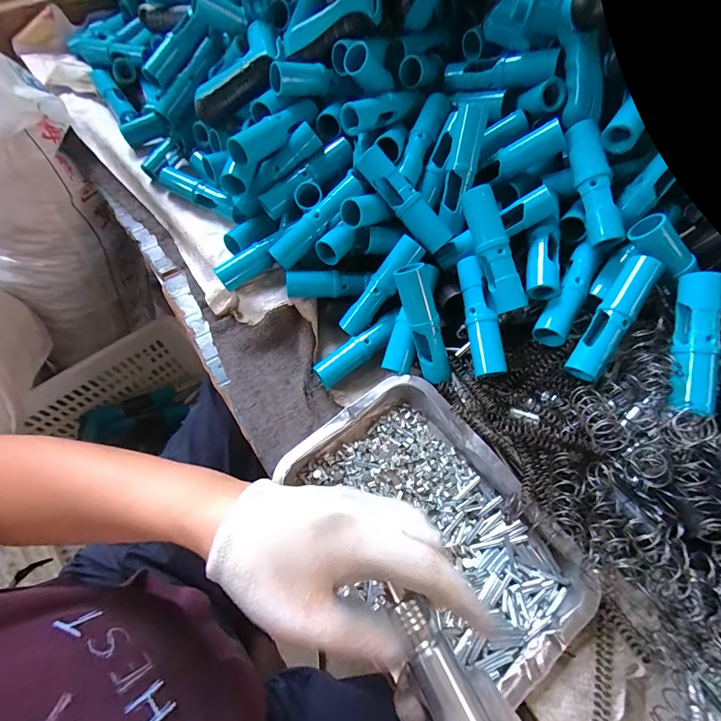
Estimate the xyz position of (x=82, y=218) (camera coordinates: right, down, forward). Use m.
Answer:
(-0.462, -0.236, 0.611)

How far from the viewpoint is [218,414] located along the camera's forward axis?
477 mm

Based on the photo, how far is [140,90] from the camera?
1.865ft

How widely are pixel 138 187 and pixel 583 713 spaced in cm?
76.4

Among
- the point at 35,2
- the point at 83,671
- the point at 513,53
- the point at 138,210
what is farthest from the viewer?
the point at 35,2

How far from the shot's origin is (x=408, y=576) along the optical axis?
0.598ft

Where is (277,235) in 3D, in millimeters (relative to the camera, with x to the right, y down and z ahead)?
(-94, -141, 415)

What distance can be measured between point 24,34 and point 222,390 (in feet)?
2.471

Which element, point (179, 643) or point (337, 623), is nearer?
point (337, 623)

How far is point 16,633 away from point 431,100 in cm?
55.2

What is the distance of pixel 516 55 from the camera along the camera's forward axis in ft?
1.267

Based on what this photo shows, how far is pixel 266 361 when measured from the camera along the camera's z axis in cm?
42.3

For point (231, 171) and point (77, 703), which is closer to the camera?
point (77, 703)

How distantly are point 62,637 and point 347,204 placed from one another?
0.392 metres

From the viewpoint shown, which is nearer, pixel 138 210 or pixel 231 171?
pixel 231 171

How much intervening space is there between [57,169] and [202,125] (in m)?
0.237

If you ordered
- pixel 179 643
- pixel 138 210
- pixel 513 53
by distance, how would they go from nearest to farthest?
1. pixel 179 643
2. pixel 513 53
3. pixel 138 210

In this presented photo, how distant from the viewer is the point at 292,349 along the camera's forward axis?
43.1 centimetres

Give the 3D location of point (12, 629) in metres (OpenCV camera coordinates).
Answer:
(-0.195, 0.150, 0.206)

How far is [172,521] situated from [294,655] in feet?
1.546

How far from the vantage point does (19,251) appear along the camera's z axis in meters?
0.627

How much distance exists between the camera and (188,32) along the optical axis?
0.466m

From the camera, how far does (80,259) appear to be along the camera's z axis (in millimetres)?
664
